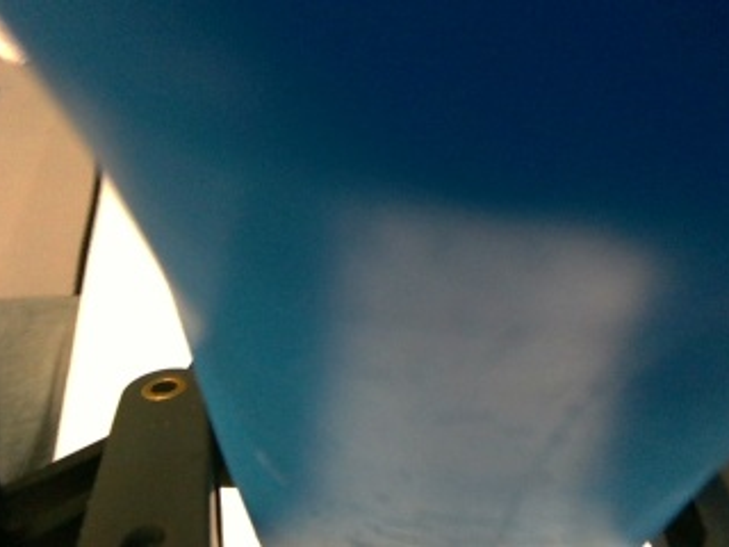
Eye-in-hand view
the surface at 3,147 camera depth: 130.4 cm
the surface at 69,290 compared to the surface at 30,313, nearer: The surface at 30,313
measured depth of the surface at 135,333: 28.6 cm
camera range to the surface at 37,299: 49.5 cm
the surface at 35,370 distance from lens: 43.0 cm
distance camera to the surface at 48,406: 42.1 cm
